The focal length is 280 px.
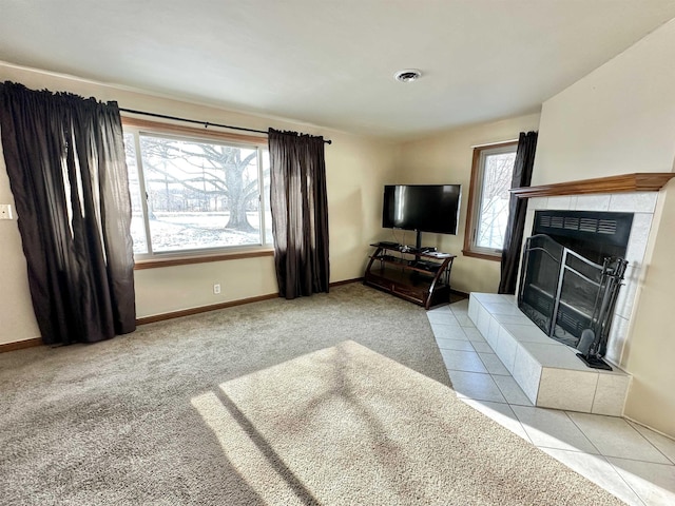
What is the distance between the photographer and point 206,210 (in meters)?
3.10

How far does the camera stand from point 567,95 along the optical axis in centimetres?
229

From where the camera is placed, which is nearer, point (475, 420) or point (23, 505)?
point (23, 505)

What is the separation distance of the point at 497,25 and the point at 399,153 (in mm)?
3114

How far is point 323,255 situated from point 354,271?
0.86 meters

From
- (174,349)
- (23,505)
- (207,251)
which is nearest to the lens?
(23,505)

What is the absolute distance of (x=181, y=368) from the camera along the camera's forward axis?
2.14 metres

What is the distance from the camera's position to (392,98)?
2.64 meters

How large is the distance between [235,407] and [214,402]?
0.16 meters

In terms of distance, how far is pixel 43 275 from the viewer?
2.29 m

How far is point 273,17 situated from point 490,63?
150cm

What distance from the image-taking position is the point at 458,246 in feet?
12.9

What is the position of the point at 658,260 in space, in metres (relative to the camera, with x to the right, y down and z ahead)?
(1.79, 0.04, 1.54)

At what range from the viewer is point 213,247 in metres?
3.23

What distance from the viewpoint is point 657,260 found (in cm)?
154

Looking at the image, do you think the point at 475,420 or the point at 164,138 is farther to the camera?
the point at 164,138

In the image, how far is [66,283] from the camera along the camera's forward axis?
93.7 inches

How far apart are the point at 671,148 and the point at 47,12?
3449mm

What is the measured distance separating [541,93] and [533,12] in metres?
1.29

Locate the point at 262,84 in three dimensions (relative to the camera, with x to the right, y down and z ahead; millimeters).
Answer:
(-651, -1452, 2379)

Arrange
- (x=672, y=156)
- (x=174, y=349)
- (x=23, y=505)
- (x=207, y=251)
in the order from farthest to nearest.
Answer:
(x=207, y=251)
(x=174, y=349)
(x=672, y=156)
(x=23, y=505)

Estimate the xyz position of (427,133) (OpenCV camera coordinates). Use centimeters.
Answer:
(127, -169, 389)
